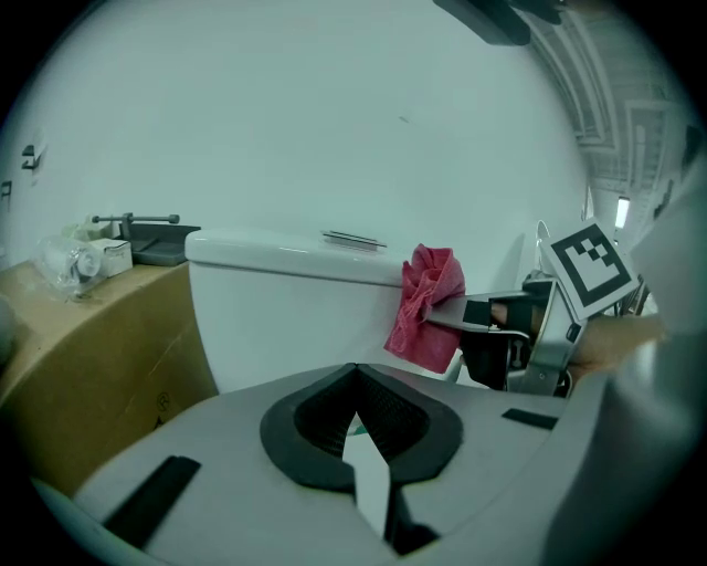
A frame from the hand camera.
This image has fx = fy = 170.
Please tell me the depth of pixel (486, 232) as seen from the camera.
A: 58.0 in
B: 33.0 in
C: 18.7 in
C

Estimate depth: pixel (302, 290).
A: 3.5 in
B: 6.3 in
B

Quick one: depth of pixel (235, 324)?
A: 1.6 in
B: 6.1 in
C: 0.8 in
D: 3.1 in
B

